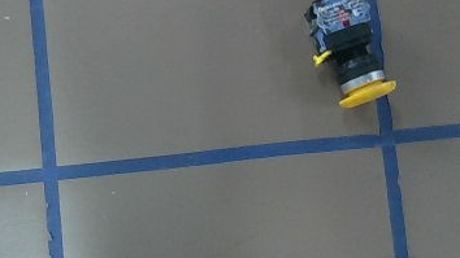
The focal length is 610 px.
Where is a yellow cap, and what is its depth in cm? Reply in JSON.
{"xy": [369, 91], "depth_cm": 40.0}
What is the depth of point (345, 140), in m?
0.432
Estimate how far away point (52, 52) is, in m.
0.435
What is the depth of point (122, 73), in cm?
43.4
